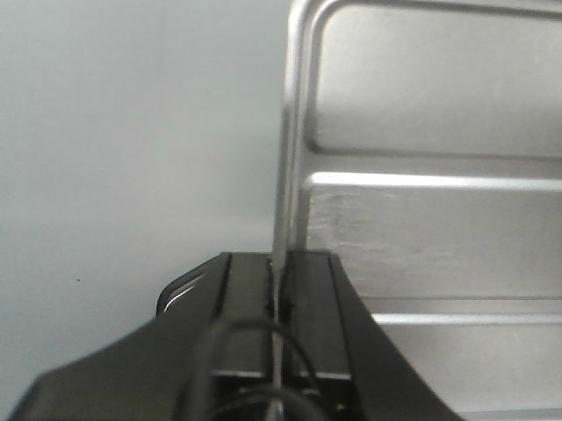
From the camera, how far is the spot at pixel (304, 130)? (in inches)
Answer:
about 4.7 inches
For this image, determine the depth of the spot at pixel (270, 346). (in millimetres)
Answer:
about 80 millimetres
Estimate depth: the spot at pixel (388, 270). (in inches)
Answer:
about 5.4 inches
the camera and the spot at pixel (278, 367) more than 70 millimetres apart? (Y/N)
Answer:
Y
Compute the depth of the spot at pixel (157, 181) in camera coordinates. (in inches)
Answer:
about 36.6 inches
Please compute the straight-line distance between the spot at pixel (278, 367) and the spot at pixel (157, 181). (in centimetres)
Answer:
about 87.7 centimetres
